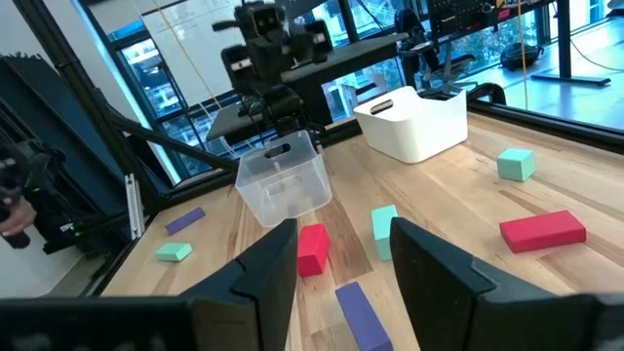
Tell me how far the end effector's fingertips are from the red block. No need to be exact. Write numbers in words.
Twenty-six centimetres.
